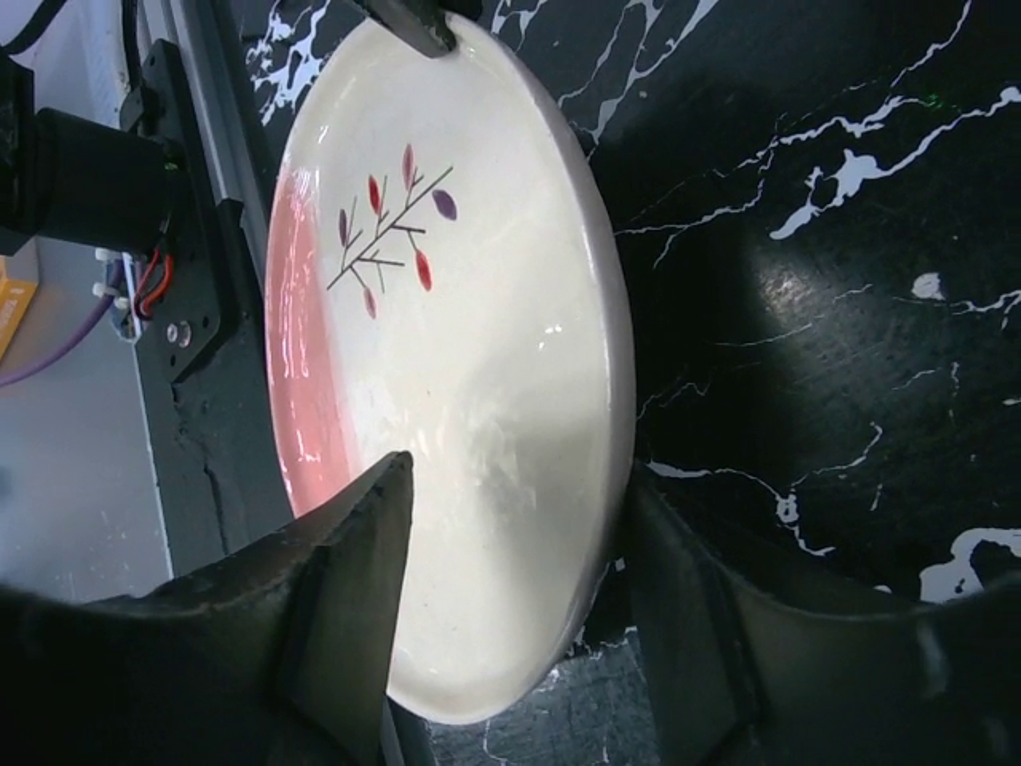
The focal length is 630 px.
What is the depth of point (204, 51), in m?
0.346
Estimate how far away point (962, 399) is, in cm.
12.8
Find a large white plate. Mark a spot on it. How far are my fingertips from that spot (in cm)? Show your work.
Where the fingertips would meet: pixel (509, 471), depth: about 14.9 cm
Large white plate: pixel (449, 319), depth: about 16.7 cm
Forward = object depth - fingertip depth = 16.7 - 14.9 = 1.8 cm
Right of the fingertips: about -1.6 cm
Down from the fingertips: about -3.8 cm
Straight-line distance = sqrt(forward^2 + right^2 + down^2) = sqrt(1.8^2 + (-1.6)^2 + (-3.8)^2) = 4.5 cm
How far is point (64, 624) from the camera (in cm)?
4.1
